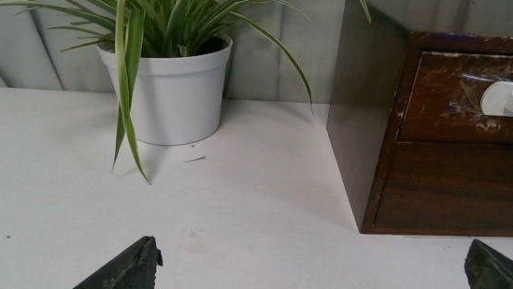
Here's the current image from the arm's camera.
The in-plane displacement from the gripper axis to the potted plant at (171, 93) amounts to 5.7 inches to the left and 3.1 inches down.
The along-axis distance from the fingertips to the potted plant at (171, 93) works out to 15.9 inches.
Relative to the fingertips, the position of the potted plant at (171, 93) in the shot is higher.
